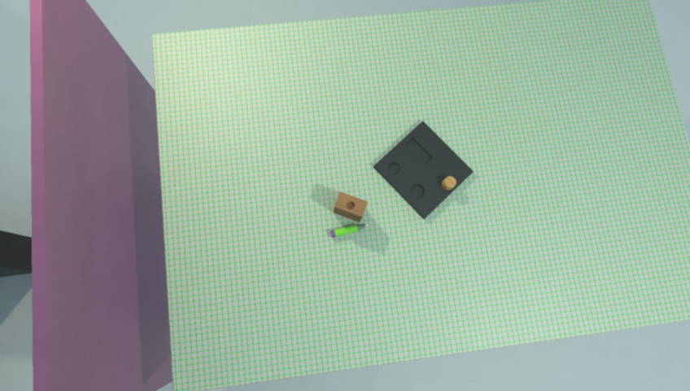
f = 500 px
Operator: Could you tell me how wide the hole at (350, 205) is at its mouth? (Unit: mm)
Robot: 18
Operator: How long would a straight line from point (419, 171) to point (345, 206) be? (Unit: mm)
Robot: 208
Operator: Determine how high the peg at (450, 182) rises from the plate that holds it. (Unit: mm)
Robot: 24
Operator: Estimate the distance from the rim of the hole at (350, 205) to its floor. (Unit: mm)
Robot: 9
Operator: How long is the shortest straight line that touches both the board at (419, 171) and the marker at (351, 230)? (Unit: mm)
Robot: 103
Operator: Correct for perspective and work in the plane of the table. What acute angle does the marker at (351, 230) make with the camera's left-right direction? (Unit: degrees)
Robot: 15
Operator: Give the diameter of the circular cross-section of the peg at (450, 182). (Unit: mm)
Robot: 27
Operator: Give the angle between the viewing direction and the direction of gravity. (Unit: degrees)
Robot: 12
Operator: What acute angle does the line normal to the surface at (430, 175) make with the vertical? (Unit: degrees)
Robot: 0
